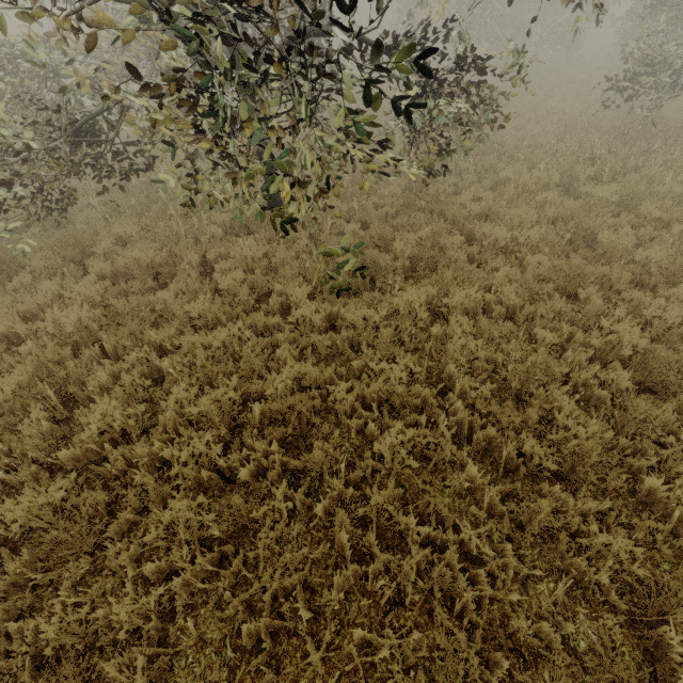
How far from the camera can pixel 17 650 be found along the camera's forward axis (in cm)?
261

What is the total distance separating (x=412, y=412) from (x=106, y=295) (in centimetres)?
561

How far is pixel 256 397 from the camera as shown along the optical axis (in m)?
4.71

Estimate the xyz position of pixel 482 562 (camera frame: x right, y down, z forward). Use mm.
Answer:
(1315, 2059, 3176)

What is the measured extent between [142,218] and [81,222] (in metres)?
1.60

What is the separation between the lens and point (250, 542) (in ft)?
11.1

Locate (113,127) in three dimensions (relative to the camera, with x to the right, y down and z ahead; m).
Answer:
(-4.40, -4.14, 6.60)

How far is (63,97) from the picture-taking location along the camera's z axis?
553 centimetres

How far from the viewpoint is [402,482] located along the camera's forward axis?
3.77 m

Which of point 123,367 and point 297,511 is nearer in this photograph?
point 297,511

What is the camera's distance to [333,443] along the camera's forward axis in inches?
159

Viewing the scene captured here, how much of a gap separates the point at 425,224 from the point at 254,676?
24.5 ft

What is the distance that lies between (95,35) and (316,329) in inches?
154

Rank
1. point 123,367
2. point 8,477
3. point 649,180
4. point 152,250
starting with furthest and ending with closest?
point 649,180 > point 152,250 > point 123,367 > point 8,477

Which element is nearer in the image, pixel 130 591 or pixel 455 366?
pixel 130 591

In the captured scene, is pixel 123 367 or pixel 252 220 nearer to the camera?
pixel 123 367

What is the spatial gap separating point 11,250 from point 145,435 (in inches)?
249

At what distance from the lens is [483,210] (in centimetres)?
827

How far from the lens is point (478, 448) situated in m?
3.97

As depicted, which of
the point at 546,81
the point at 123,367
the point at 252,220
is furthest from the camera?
the point at 546,81

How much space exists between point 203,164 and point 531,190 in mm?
8489

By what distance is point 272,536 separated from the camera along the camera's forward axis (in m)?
3.10

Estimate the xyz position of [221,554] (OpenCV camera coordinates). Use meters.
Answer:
(-1.17, 2.07, 3.31)
